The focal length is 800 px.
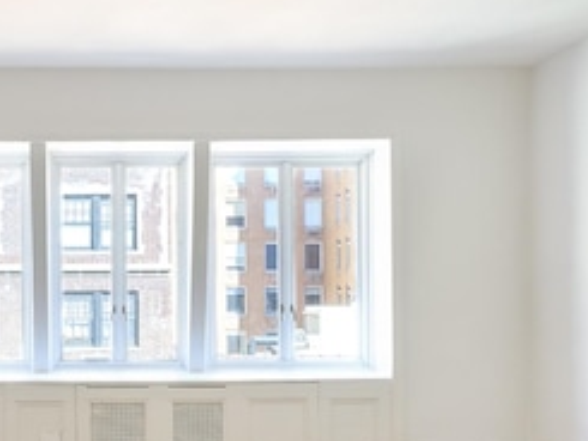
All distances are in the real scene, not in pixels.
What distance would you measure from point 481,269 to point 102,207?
2718 millimetres

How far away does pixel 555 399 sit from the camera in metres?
5.53

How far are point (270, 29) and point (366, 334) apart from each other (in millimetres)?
2409

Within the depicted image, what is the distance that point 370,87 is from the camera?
5.87 m

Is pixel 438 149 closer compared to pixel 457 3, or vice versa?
pixel 457 3

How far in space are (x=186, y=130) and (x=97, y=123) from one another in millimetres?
614

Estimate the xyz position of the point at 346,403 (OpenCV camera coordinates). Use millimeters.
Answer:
(345, 1276, 5609)

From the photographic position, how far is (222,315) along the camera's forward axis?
5.94 meters

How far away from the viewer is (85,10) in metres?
4.25

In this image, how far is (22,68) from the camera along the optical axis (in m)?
5.32

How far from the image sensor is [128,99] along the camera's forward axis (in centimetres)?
551

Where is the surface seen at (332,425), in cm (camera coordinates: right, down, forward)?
(25, 142, 557)

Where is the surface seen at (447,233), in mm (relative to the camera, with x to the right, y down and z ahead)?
(1024, 110, 5865)

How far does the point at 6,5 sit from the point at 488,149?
3.43 meters

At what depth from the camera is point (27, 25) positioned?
4.43 metres

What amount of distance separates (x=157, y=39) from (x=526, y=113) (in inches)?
106

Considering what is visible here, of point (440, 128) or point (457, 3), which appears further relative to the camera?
point (440, 128)

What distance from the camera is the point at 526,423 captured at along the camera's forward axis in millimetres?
5831

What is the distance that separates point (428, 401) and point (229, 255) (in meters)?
1.74

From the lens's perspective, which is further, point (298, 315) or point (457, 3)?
point (298, 315)

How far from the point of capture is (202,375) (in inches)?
219
